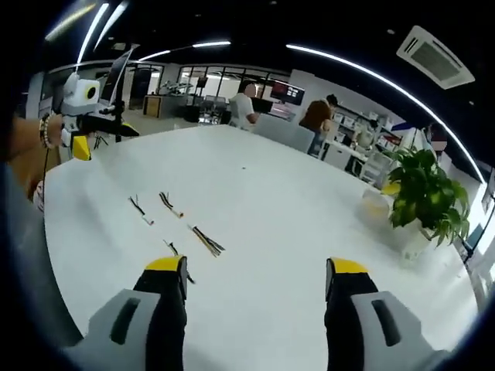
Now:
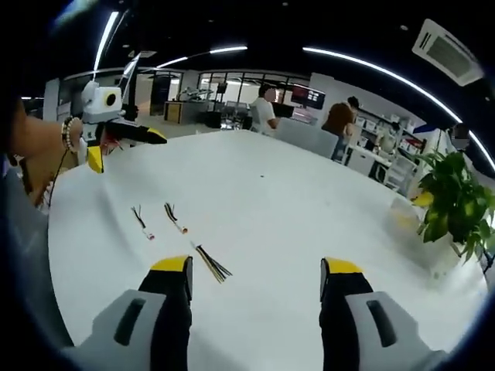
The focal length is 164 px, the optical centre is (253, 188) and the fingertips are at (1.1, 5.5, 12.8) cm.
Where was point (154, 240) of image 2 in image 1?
[153, 225]
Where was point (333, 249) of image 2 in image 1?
[314, 237]
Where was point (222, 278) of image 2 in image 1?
[217, 253]
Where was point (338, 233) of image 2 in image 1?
[315, 219]
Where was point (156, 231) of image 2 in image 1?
[155, 217]
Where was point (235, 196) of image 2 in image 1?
[221, 186]
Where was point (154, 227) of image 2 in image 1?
[152, 214]
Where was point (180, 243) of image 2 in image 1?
[177, 226]
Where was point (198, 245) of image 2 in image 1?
[194, 226]
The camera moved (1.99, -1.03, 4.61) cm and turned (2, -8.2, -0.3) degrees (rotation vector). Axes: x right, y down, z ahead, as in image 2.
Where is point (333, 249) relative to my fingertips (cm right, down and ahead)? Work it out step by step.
In image 1: (314, 237)
Lens distortion: too large to triangulate
Estimated depth ≈ 27.6 cm
Right of the camera ≈ 15.6 cm
Down from the camera ≈ 11.9 cm
From the fingertips = (right, down, depth) - fingertips = (15.6, 11.9, 27.6) - (1.1, 5.5, 12.8) = (14.5, 6.4, 14.8) cm
If I closed now, would that point be between the fingertips? no
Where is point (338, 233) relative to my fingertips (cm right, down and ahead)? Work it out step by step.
In image 1: (315, 219)
Lens distortion: too large to triangulate
Estimated depth ≈ 32.2 cm
Right of the camera ≈ 18.9 cm
Down from the camera ≈ 10.0 cm
From the fingertips = (right, down, depth) - fingertips = (18.9, 10.0, 32.2) - (1.1, 5.5, 12.8) = (17.8, 4.5, 19.4) cm
If I closed now, would that point be between the fingertips? no
